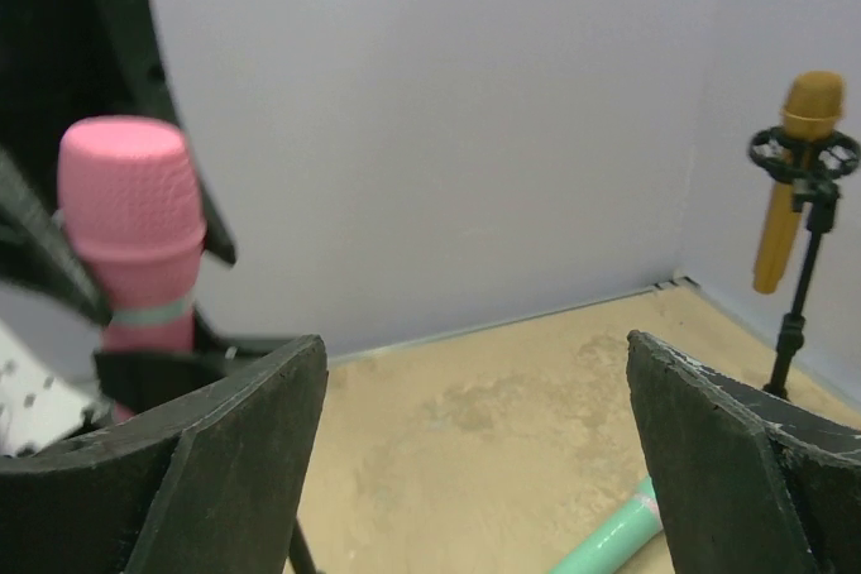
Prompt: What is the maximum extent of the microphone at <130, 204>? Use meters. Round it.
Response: It comes to about 0.09 meters.

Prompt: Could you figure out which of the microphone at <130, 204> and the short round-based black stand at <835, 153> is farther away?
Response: The short round-based black stand is farther.

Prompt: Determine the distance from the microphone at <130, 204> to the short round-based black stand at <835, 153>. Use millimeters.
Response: ~543 millimeters

